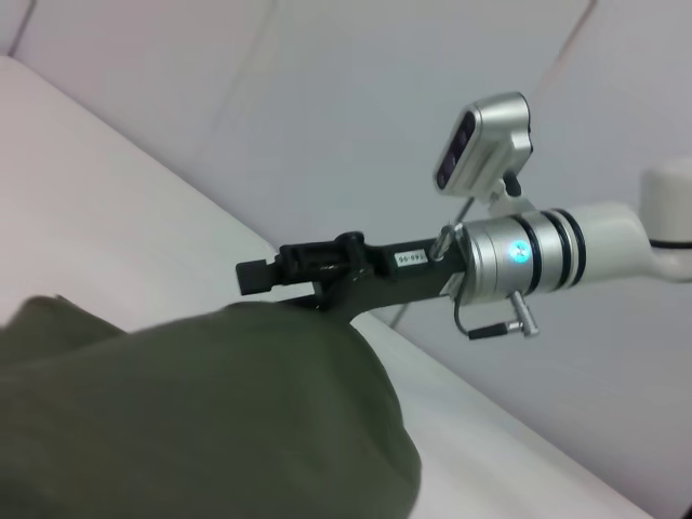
How far into the scene is the surface at (x=191, y=72), counting from the camera (centimetres)? Round it. Answer: About 98 centimetres.
Distance of the surface at (x=369, y=121) from the lens (centimetres)? Round it. Answer: About 88 centimetres.
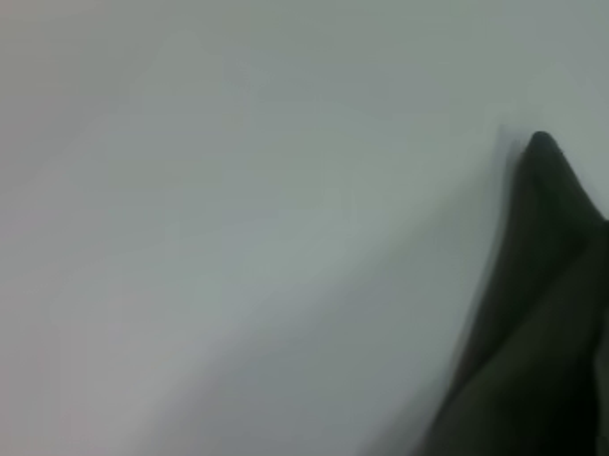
How far into the scene is the surface at (x=308, y=364), counting from the camera (centimetres)? Round it. Answer: About 30 centimetres.
Distance of the surface at (x=274, y=291) from the lens (centimetres)? Round it. Answer: About 30 centimetres.
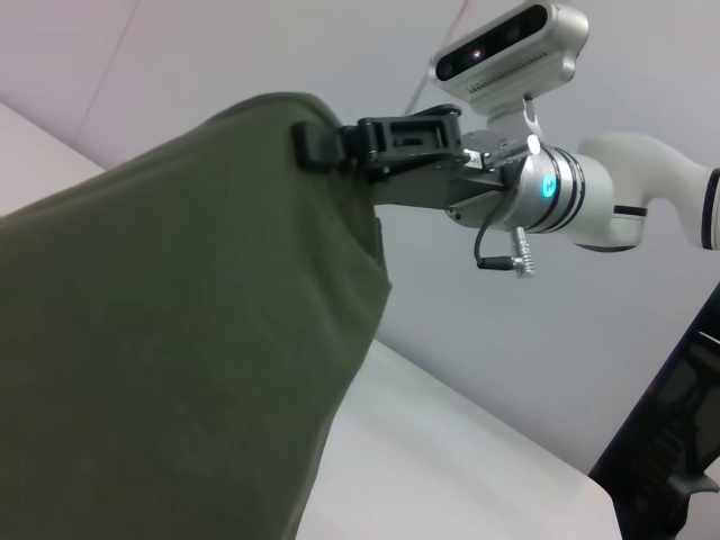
How far into the scene is the surface at (x=714, y=388), counting from the camera (centimetres)? Round it. Answer: About 226 centimetres.
Distance of the surface at (x=411, y=374) from the lens (centimetres)? Round it. Answer: About 78 centimetres.
